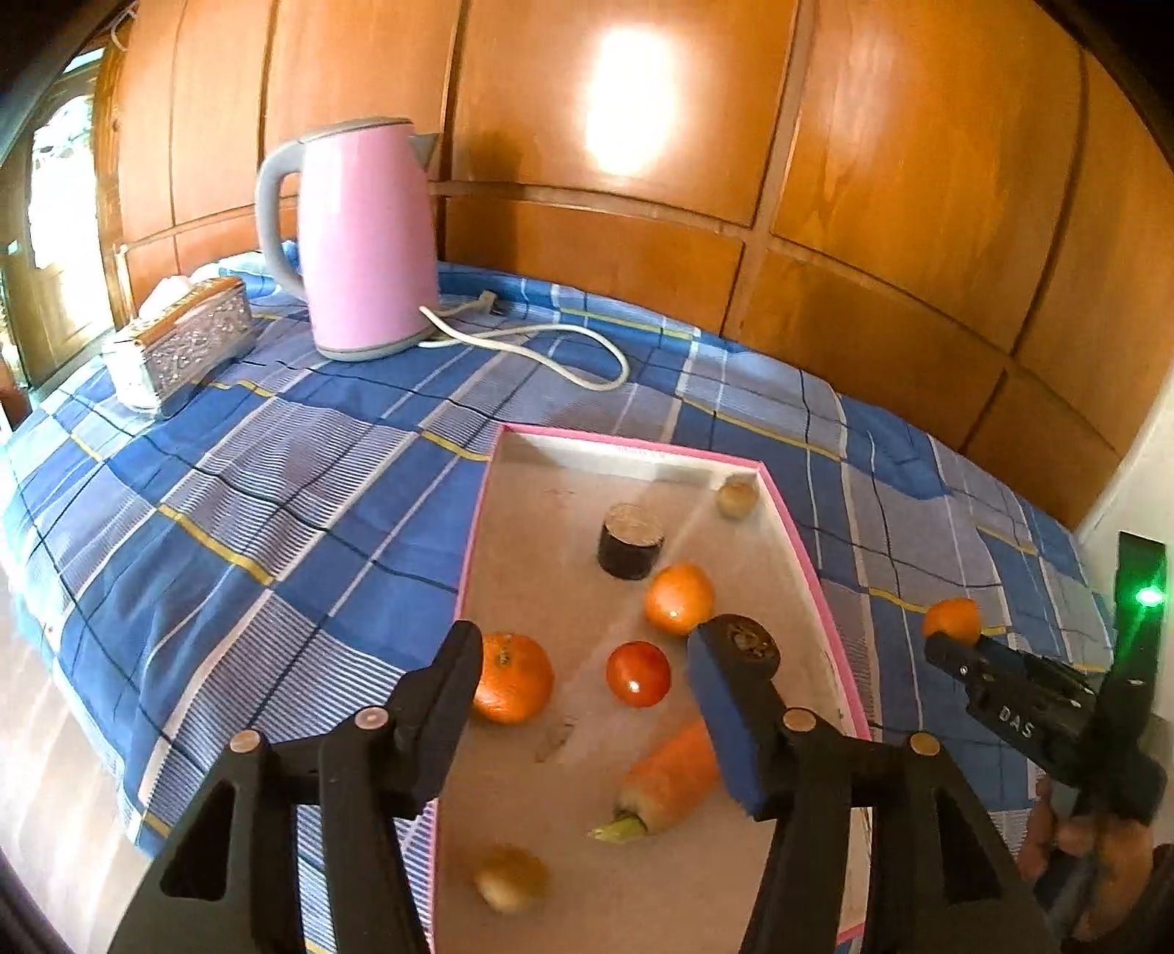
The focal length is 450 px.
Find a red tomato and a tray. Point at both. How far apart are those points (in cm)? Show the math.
Red tomato: at (637, 672), depth: about 18.2 cm
Tray: at (791, 541), depth: about 25.1 cm
Difference in the image plane: about 11.4 cm
Depth difference = 25.1 - 18.2 = 6.9 cm
Distance = sqrt(difference in the image plane^2 + depth difference^2) = sqrt(11.4^2 + 6.9^2) = 13.3 cm
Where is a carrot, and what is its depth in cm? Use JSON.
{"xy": [664, 782], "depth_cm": 14.1}
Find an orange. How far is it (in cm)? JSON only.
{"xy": [514, 677], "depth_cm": 16.0}
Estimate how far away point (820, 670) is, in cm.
20.2
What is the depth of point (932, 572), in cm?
29.4
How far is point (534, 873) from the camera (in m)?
0.122
